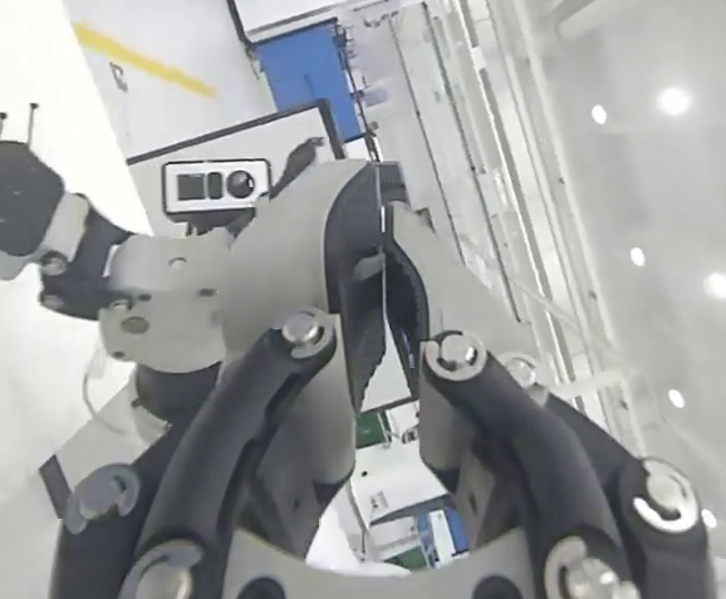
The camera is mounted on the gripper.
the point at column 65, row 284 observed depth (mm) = 231
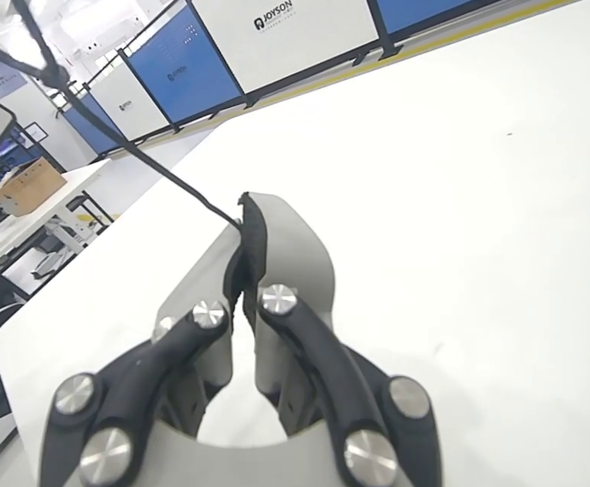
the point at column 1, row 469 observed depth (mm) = 1164
